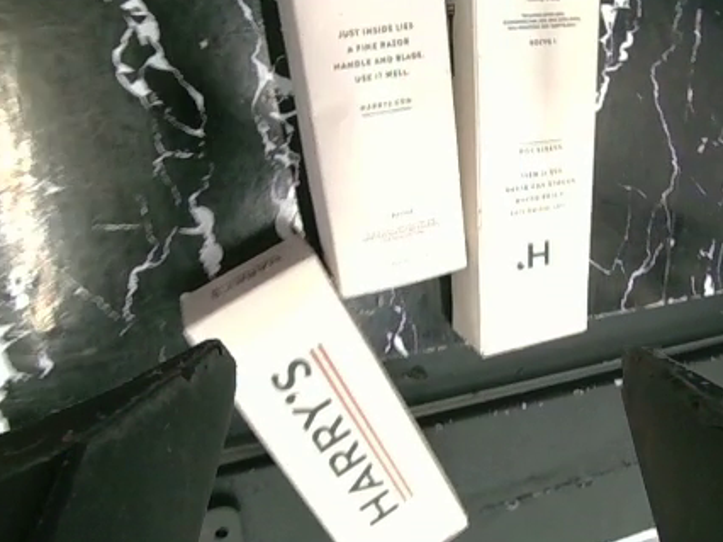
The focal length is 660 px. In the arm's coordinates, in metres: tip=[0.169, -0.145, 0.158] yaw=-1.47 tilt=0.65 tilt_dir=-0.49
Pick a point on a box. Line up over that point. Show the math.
Box: pixel (323, 406)
Going straight down, the gripper lands at: (294, 206)
Gap right in the picture ≈ 0.000 m
Gap up in the picture ≈ -0.078 m
Picture right, in the arm's axes = (cos(yaw), sin(yaw)) = (cos(-1.47), sin(-1.47)) = (0.101, -0.995)
Picture up, in the arm's axes = (-sin(yaw), cos(yaw)) = (0.995, 0.101)
Move = gap right × picture right + gap up × picture up = 0.000 × (0.101, -0.995) + (-0.078) × (0.995, 0.101) = (-0.078, -0.008) m
New position = tip + move = (0.169, -0.145) + (-0.078, -0.008) = (0.091, -0.153) m
Distance to move = √((-0.078)² + (-0.008)²) = 0.078 m
Lined up to begin with (within 0.02 m)? 0.078 ≥ 0.02, so no
